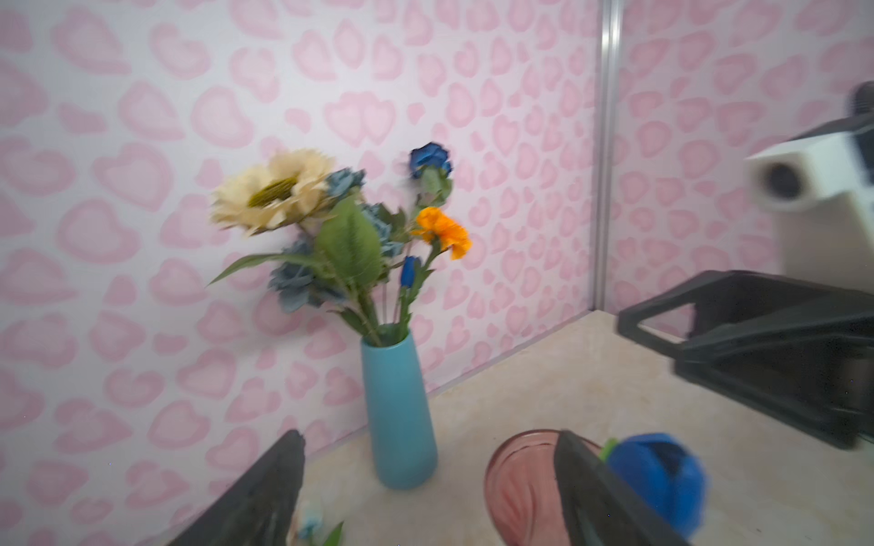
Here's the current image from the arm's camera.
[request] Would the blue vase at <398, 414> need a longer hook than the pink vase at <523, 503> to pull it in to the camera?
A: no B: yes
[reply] B
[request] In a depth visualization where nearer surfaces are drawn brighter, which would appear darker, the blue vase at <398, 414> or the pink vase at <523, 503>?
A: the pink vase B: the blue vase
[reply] B
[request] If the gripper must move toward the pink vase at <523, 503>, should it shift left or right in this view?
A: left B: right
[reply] B
